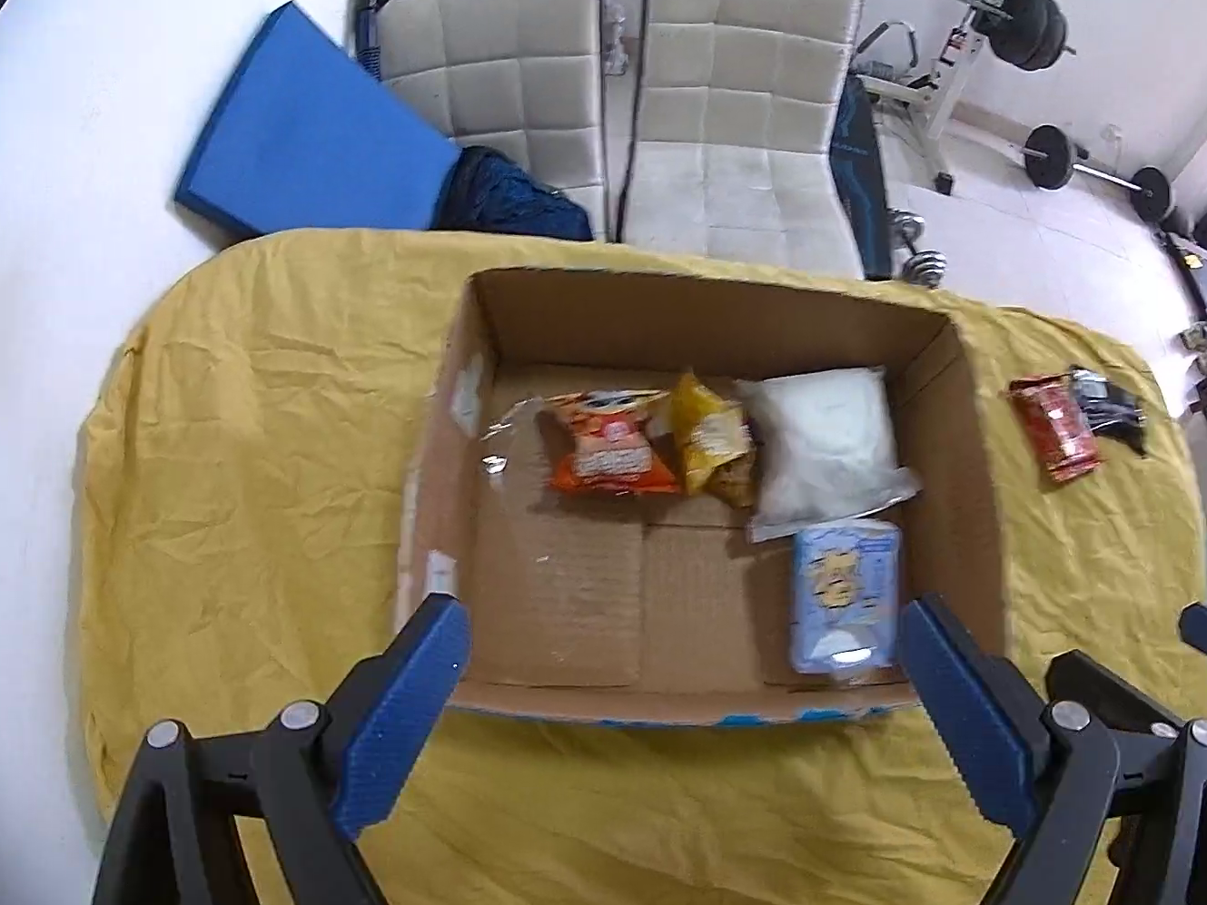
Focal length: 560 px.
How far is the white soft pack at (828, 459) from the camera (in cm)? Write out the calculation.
Real size ≈ 10.1 cm
Endpoints: (814, 373), (838, 519)
Apparent size = √((838 - 814)² + (519 - 373)²) = 148 px
Distance from the camera = focal length × real size / apparent size = 560 × 10.1 / 148 = 38.2 cm
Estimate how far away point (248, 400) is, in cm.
37.4
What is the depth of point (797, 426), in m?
0.358
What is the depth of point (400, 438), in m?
0.388
